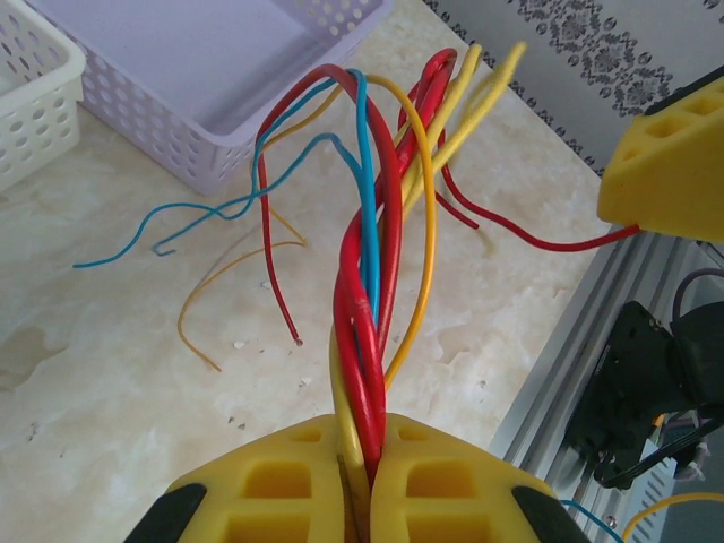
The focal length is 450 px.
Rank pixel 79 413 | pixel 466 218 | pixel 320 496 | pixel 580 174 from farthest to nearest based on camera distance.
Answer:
pixel 580 174 → pixel 466 218 → pixel 79 413 → pixel 320 496

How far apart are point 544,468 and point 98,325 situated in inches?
14.09

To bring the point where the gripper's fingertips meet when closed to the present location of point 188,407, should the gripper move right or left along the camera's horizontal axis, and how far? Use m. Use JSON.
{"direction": "left", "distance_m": 0.108}

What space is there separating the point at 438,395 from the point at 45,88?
33.2 centimetres

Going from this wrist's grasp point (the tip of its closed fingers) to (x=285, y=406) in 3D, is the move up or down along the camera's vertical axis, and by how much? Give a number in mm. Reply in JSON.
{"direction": "down", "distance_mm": 57}

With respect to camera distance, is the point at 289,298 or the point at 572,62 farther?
the point at 572,62

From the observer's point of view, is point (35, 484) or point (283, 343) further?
point (283, 343)

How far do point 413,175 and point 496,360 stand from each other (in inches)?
13.51

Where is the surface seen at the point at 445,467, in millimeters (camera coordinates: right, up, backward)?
(14, -31, -70)

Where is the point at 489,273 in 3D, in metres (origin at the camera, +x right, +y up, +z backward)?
(0.131, 0.002, -0.431)

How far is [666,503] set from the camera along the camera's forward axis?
40.0cm

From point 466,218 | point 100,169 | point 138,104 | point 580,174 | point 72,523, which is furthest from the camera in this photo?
point 580,174

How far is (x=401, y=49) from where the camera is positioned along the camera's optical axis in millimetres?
519

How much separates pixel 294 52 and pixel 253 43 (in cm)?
4.0

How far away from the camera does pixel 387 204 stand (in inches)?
3.03

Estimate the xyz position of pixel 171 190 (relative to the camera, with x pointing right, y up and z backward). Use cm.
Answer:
(-14.0, 6.5, -33.9)

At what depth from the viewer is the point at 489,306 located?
0.41 metres

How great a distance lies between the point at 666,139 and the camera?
0.13m

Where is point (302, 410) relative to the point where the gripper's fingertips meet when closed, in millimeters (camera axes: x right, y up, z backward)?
(-37, -60, -218)

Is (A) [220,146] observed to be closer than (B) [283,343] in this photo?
Yes

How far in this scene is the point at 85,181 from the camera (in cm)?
31.6

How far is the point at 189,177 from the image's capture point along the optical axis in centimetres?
33.3

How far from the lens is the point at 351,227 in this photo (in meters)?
0.08

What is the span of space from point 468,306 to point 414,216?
97mm

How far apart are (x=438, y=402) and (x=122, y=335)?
0.24m

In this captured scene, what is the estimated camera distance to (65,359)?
26.9 centimetres

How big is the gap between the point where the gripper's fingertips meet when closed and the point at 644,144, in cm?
12.2
